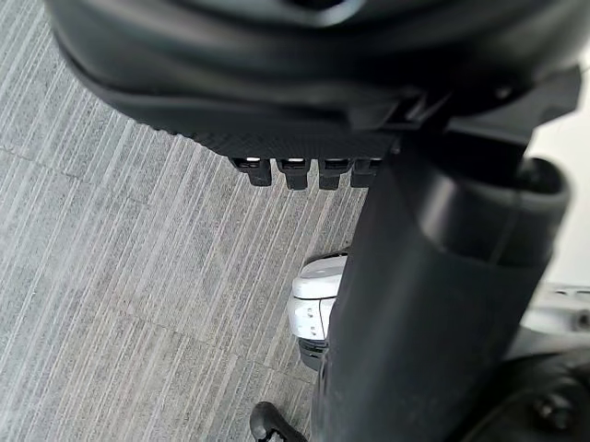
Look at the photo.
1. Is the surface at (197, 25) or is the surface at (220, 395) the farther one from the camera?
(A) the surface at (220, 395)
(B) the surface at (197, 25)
A
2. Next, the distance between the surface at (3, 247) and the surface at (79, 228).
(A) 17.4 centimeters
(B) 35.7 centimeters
A
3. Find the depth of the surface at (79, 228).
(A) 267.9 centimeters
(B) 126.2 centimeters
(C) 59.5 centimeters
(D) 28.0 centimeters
C
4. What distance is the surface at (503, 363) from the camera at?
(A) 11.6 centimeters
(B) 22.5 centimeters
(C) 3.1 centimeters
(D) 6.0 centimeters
D
